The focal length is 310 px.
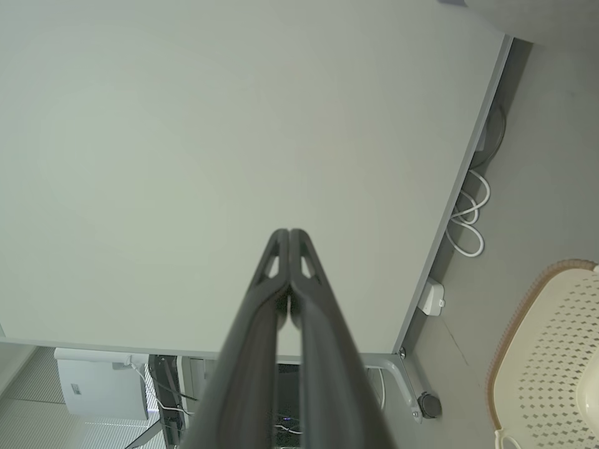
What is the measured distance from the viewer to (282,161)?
2.145ft

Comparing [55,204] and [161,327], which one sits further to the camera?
[161,327]

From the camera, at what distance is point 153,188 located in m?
0.661

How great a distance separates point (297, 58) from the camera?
0.564 m

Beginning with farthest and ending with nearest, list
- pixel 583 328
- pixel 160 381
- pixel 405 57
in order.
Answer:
1. pixel 160 381
2. pixel 405 57
3. pixel 583 328

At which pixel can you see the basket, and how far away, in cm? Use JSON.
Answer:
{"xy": [581, 349], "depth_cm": 43.3}

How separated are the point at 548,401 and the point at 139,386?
3.715ft

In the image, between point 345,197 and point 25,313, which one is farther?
point 25,313

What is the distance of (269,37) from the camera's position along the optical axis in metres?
0.544

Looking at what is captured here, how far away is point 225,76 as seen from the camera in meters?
0.568

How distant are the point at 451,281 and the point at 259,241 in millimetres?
522

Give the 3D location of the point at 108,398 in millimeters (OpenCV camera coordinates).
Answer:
(-680, 620, 1046)

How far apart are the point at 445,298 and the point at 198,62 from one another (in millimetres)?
829

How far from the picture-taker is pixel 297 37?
548mm

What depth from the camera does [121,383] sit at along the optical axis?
101.6 cm

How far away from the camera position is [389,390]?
114.0 centimetres

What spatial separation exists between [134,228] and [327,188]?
1.512 feet

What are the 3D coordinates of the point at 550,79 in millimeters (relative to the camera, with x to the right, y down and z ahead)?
(470, -272, 558)
